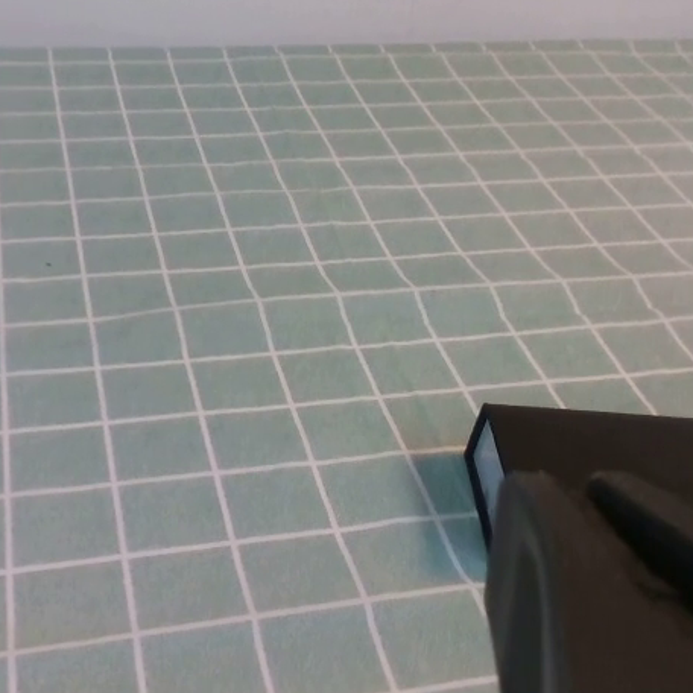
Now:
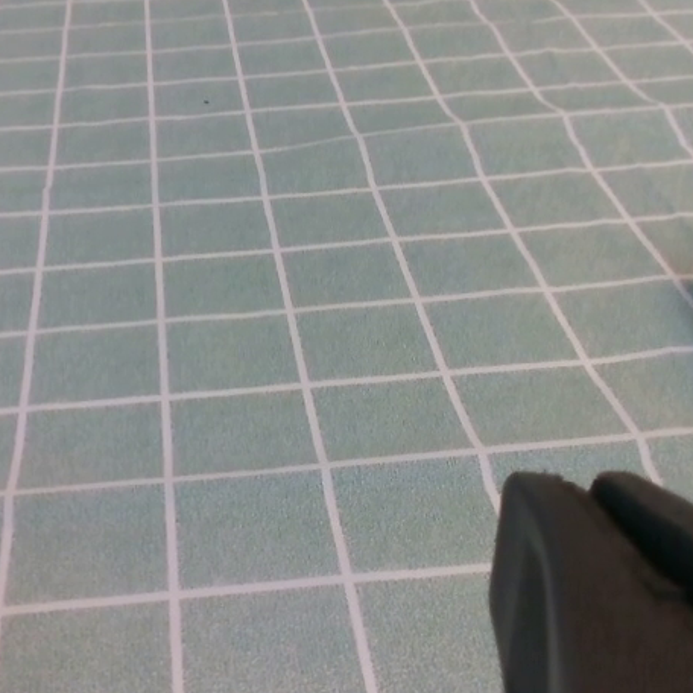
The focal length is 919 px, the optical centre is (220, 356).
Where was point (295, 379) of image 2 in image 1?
[116, 550]
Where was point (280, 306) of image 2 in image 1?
[107, 479]
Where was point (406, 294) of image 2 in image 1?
[207, 467]
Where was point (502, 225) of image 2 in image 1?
[284, 401]
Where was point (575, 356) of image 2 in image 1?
[329, 525]
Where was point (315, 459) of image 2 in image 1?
[129, 628]
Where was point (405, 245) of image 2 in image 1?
[208, 419]
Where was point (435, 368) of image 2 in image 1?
[226, 538]
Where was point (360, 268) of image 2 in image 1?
[172, 441]
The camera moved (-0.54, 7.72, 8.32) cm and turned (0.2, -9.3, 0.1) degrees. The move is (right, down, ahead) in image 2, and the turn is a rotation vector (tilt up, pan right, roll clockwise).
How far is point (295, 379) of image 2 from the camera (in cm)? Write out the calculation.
In image 1: (116, 550)
Lens distortion: small
Without the rotation = (116, 550) rotated by (-0.2, 9.3, -0.1) degrees = (266, 552)
Parallax in y = 552 - 379 = 173 px
Pixels from centre = 552 - 356 = 196 px
Depth = (focal length * move down - pixels from centre * move ahead) / parallax = (919 * 7.72 - 196 * 8.32) / 173 = (7094.68 - 1630.72) / 173 = 5463.96 / 173 = 31.6 cm
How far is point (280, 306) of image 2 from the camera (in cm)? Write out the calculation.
In image 1: (107, 479)
Lens distortion: small
Without the rotation = (107, 479) rotated by (-0.2, 9.3, -0.1) degrees = (257, 482)
Parallax in y = 482 - 306 = 176 px
Pixels from centre = 482 - 356 = 126 px
Depth = (focal length * move down - pixels from centre * move ahead) / parallax = (919 * 7.72 - 126 * 8.32) / 176 = (7094.68 - 1048.32) / 176 = 6046.36 / 176 = 34.4 cm
